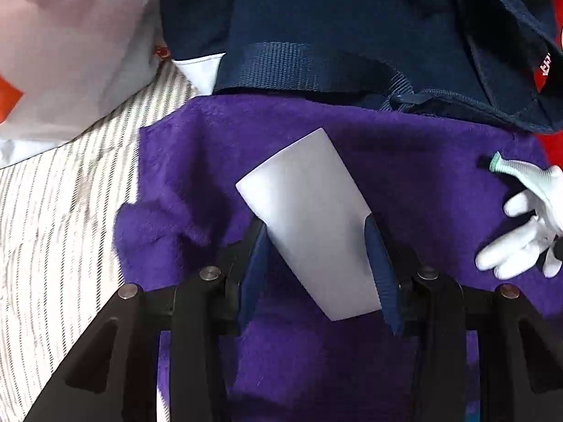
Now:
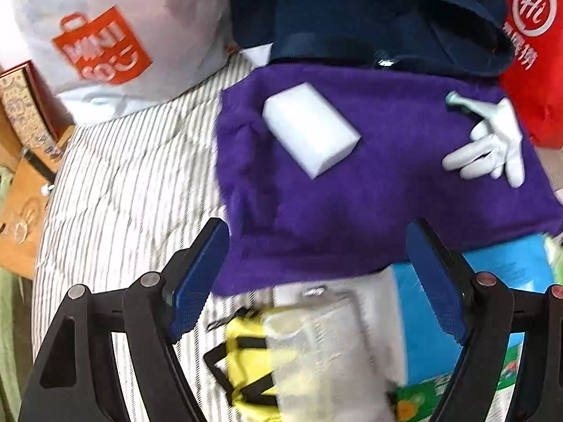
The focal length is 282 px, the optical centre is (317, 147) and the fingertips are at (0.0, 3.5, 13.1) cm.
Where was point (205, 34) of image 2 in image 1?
[118, 33]
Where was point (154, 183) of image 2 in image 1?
[52, 292]
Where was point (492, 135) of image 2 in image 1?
[538, 217]
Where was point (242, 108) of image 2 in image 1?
[166, 183]
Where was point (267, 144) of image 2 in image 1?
[211, 249]
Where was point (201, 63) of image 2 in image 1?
[111, 81]
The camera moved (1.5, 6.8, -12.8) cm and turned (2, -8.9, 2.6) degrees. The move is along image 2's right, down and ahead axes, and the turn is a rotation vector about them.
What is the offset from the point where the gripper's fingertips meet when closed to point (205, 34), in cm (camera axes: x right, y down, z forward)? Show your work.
Match in image 1: (118, 33)
Lens distortion: too large to triangulate
Estimated depth ≈ 29.5 cm
Right of the camera ≈ -13.3 cm
Down from the camera ≈ -13.4 cm
Offset = (right, down, depth) − fingertips = (-13.3, -13.4, 29.5) − (0.0, 3.5, 13.1) = (-13.3, -16.9, 16.4) cm
Is that point where the fingertips would close? no
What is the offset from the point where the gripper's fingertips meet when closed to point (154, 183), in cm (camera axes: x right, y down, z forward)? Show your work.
Match in image 1: (52, 292)
Lens distortion: too large to triangulate
Estimated depth ≈ 25.0 cm
Right of the camera ≈ -16.6 cm
Down from the camera ≈ 3.7 cm
Offset = (right, down, depth) − fingertips = (-16.6, 3.7, 25.0) − (0.0, 3.5, 13.1) = (-16.6, 0.2, 11.9) cm
Is that point where the fingertips would close? no
